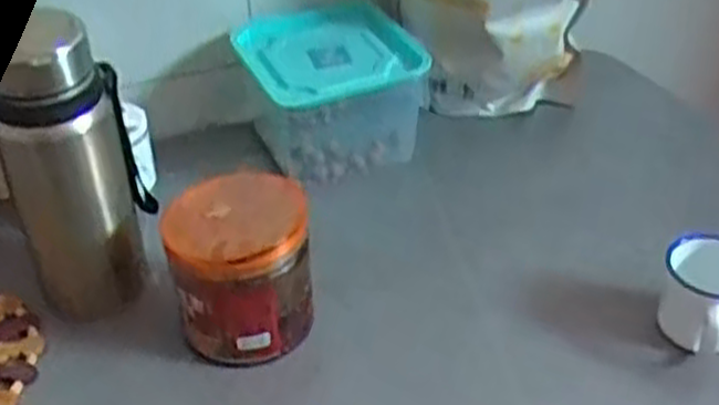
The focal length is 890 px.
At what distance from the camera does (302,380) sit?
609mm

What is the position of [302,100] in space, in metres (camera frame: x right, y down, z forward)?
(-0.046, -0.083, 0.720)

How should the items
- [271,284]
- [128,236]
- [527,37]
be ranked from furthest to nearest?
[527,37], [128,236], [271,284]

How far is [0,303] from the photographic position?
664 millimetres

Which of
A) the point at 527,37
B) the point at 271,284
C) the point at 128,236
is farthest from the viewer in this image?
the point at 527,37

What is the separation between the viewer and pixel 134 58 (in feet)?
2.795

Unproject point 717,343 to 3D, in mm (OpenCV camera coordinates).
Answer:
(239, 94, 587)

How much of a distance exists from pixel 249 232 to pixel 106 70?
144 mm

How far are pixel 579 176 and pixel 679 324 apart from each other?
0.254m

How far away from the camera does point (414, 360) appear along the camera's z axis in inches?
24.17

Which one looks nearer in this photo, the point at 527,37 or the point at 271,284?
the point at 271,284

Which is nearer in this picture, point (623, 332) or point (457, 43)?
point (623, 332)

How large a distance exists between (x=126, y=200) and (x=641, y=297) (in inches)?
15.15

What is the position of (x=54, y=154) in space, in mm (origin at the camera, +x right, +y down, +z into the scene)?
(-199, -31, 583)

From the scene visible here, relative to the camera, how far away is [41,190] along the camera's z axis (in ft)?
1.983

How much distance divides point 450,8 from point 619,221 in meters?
0.273

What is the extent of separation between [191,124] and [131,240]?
19.2 centimetres

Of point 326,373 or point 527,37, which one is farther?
point 527,37

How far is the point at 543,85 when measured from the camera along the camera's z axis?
83.9 cm

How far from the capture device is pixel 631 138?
32.87 inches

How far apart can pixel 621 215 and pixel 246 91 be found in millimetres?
381

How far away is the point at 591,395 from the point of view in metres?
0.588

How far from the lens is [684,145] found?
814mm
